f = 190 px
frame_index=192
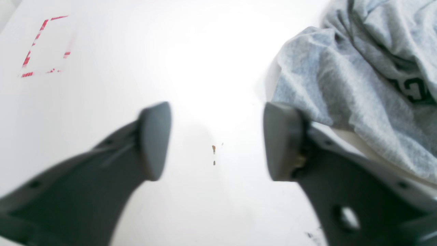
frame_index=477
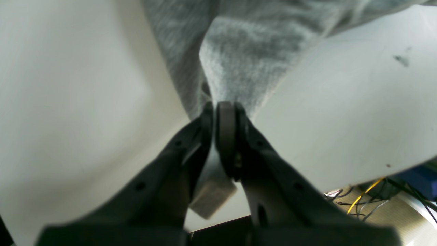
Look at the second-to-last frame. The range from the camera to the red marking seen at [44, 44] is 12.9 in.
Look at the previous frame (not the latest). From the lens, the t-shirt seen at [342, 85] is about 8.3 in away.
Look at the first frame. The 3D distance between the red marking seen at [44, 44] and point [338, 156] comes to 18.5 in.
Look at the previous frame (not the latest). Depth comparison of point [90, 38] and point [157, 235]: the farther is point [90, 38].
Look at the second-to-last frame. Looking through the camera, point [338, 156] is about 2.6 in away.
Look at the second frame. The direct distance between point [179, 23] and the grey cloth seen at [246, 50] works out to 2.4 in.
